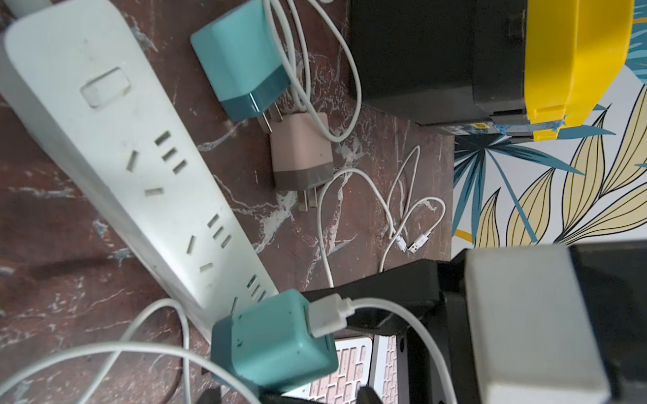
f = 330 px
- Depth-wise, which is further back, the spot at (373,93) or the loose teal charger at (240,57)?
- The spot at (373,93) is the more distant one.
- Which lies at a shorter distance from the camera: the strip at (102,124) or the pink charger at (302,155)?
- The strip, I think.
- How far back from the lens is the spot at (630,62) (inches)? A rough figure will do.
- About 24 inches from the camera.
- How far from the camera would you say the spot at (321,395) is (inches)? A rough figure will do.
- The spot at (321,395) sits about 11 inches away.
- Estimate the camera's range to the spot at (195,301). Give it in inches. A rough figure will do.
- The spot at (195,301) sits about 6 inches away.
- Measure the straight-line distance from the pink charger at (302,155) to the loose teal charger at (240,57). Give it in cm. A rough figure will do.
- My estimate is 7 centimetres.
